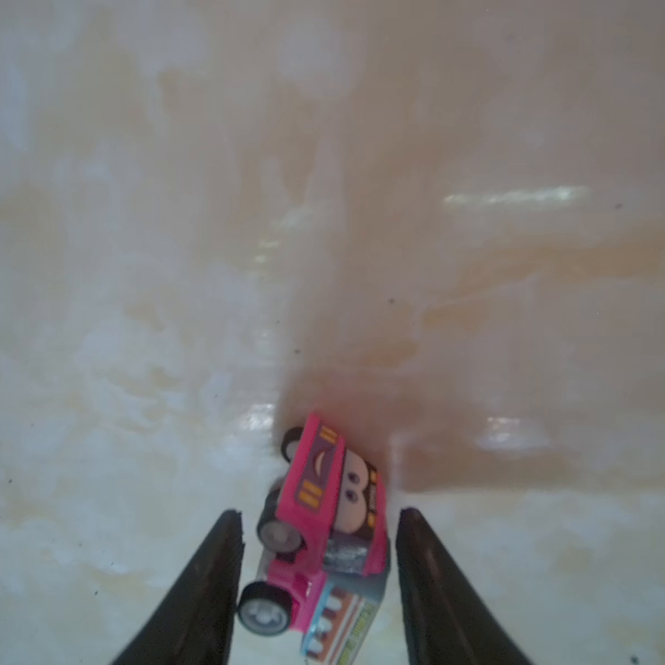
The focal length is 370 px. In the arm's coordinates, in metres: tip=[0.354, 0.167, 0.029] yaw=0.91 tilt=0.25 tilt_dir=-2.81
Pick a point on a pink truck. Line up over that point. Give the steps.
Pink truck: pixel (315, 592)
Spot straight below the gripper: (314, 528)
Error right in the image ≈ 0.002 m
Error up in the image ≈ -0.006 m
Image right, in the arm's axes = (cos(yaw), sin(yaw)) = (cos(0.91), sin(0.91)) = (0.614, 0.790)
Image up, in the arm's axes = (-sin(yaw), cos(yaw)) = (-0.790, 0.614)
Move = error right × image right + error up × image up = 0.002 × (0.614, 0.790) + (-0.006) × (-0.790, 0.614) = (0.006, -0.002) m
Goal = tip + move = (0.354, 0.167) + (0.006, -0.002) = (0.360, 0.165) m
Distance to move = √(0.006² + (-0.002)²) = 0.006 m
Already lined up (within 0.02 m)? 0.006 < 0.02, so yes
